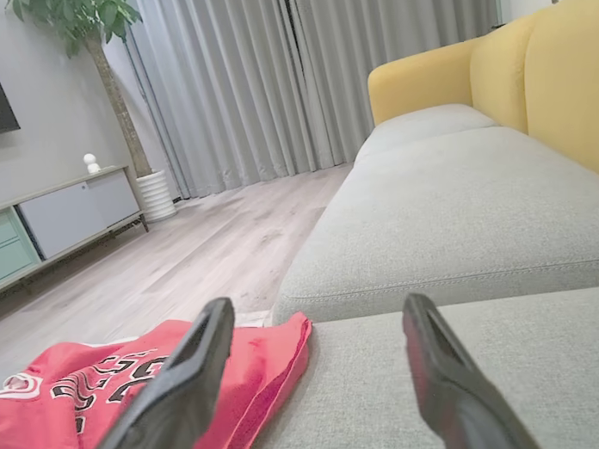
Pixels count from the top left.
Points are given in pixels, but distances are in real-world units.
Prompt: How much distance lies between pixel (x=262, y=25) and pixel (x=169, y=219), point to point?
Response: Measured point to point, pixel (x=262, y=25) and pixel (x=169, y=219) are 1.736 m apart.

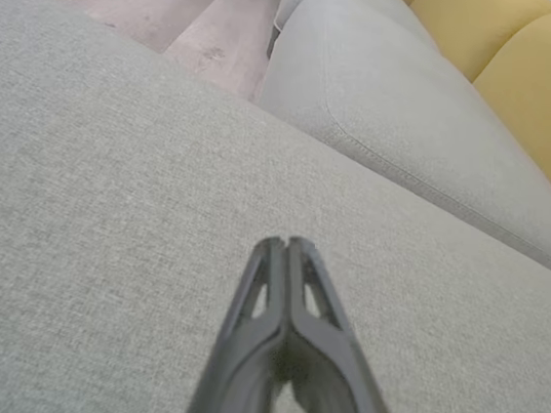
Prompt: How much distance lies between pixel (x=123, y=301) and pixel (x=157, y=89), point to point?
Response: Measured point to point, pixel (x=123, y=301) and pixel (x=157, y=89) are 0.189 m apart.

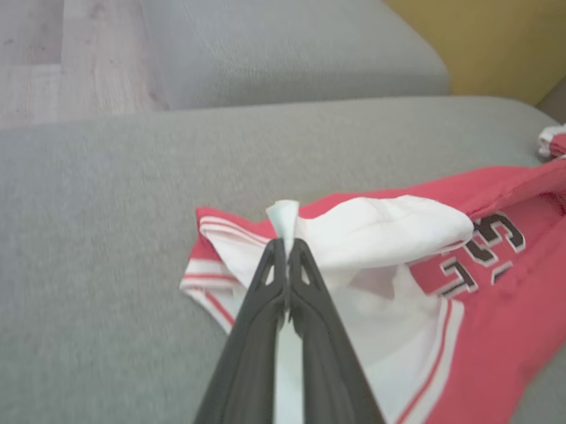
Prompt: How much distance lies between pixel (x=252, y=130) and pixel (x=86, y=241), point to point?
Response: Measured point to point, pixel (x=252, y=130) and pixel (x=86, y=241) are 0.176 m apart.

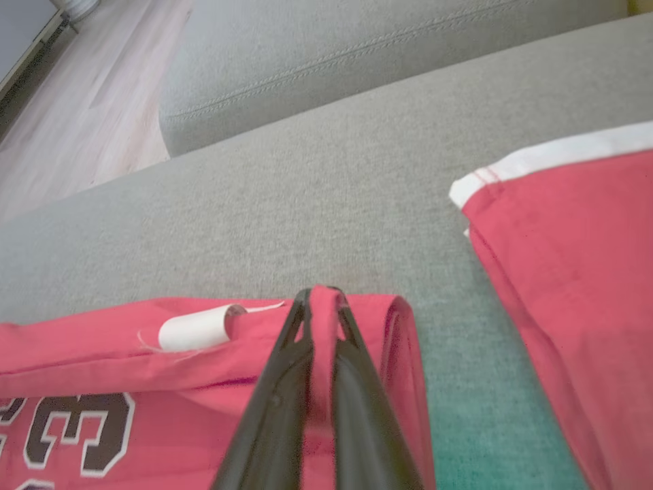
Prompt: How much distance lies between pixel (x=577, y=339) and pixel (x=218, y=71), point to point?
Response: Measured point to point, pixel (x=577, y=339) and pixel (x=218, y=71) are 0.444 m apart.

